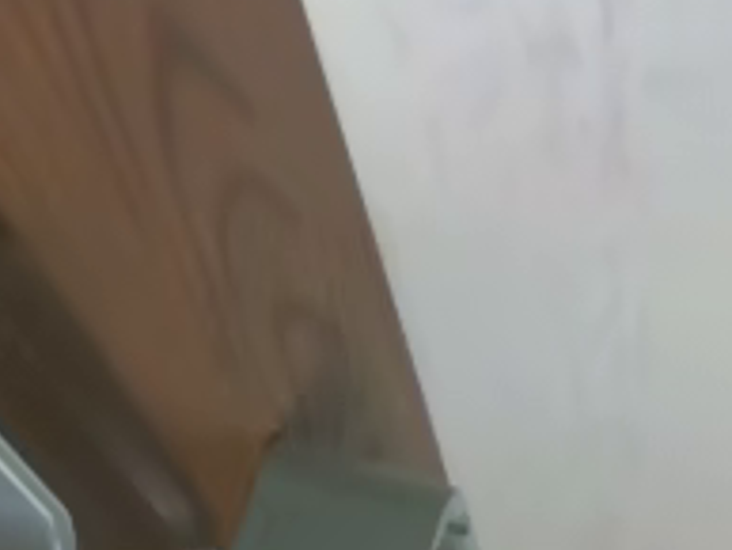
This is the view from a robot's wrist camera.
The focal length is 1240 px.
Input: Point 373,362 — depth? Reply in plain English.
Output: About 31.5 inches.
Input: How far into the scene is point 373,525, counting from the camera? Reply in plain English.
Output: Approximately 24.5 inches.
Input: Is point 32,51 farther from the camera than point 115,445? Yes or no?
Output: No
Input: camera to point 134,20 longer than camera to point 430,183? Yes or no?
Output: No
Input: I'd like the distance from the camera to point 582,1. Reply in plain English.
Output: I'd say 21.8 inches.
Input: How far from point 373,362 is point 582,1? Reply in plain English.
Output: My estimate is 12.3 inches.
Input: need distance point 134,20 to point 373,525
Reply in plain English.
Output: Somewhere around 11.4 inches.
